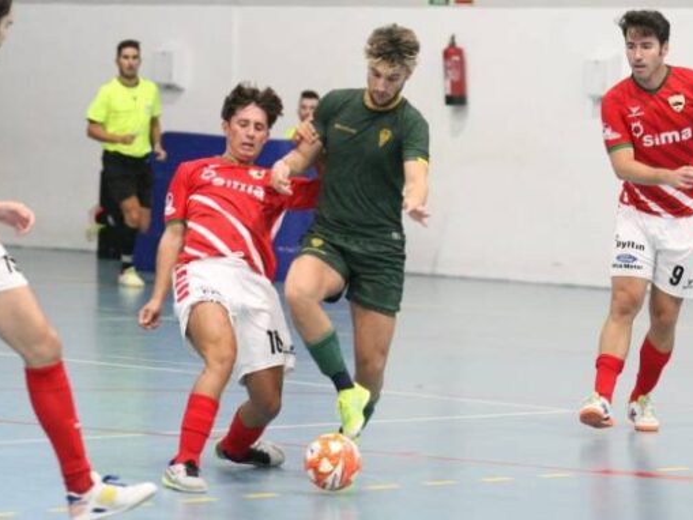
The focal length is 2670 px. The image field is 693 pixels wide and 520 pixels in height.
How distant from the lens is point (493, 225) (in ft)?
92.0

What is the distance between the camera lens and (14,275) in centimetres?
869

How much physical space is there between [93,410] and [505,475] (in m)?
2.87

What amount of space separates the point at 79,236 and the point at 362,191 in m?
21.4

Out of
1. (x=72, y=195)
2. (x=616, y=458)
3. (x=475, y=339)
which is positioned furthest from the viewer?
(x=72, y=195)

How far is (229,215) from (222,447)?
0.97 m

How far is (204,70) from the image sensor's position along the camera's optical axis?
30.7 metres

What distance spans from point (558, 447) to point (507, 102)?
52.2 ft

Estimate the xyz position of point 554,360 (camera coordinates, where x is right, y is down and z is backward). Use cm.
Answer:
(135, 65, -1736)

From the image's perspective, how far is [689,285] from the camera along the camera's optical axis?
44.1ft

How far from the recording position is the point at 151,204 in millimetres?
27653

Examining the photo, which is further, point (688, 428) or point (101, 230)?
point (101, 230)

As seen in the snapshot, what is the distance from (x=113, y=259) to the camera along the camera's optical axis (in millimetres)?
30317

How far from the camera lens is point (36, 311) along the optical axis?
8.68 m

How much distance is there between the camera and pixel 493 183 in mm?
28005

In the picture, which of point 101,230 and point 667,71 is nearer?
point 667,71

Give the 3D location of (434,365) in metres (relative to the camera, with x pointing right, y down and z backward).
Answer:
(0.55, 0.65, -16.50)

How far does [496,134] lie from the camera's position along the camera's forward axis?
2792cm

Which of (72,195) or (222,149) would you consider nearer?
(222,149)

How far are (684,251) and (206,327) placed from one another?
3.74 metres

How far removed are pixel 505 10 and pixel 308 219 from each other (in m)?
3.45

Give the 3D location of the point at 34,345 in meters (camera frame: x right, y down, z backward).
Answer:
(-1.01, 0.28, -8.69)

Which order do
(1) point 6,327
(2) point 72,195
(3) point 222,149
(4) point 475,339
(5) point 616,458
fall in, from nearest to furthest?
(1) point 6,327, (5) point 616,458, (4) point 475,339, (3) point 222,149, (2) point 72,195
